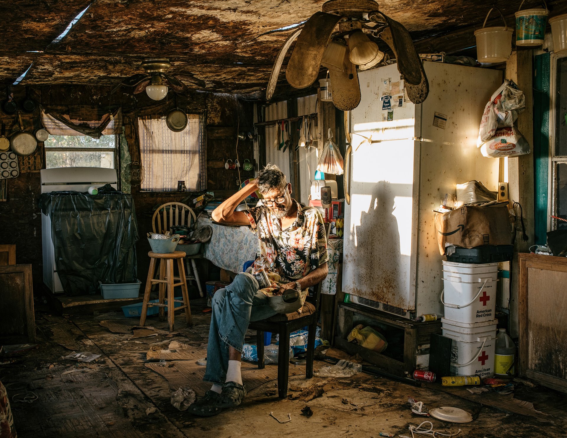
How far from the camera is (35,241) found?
21.7 ft

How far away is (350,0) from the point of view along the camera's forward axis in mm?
2154

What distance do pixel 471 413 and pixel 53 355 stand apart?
3260 mm

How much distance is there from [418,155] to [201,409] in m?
2.26

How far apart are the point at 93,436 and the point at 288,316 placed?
52.7 inches

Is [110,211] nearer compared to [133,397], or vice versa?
[133,397]

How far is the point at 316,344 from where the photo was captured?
4535 millimetres

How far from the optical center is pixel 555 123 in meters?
3.77

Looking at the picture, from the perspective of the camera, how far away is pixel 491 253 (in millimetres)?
3715

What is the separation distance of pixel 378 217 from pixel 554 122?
1.42 metres

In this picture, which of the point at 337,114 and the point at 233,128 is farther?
the point at 233,128

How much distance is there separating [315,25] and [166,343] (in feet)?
11.2

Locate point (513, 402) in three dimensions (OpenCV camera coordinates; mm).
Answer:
(1466, 1170, 3361)

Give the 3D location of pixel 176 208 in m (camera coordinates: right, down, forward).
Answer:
(-1.44, -0.14, 7.08)

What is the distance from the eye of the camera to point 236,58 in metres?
5.11

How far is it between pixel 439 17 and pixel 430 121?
715 millimetres

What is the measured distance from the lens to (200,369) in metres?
4.00

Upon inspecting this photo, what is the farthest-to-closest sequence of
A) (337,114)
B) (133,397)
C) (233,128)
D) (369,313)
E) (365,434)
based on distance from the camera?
(233,128) → (337,114) → (369,313) → (133,397) → (365,434)

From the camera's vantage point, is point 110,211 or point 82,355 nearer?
point 82,355

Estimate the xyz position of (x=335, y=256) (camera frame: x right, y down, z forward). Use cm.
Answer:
(44, 32, 450)

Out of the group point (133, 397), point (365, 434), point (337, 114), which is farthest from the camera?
point (337, 114)

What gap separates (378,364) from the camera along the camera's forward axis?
4.08m

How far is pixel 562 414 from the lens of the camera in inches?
125
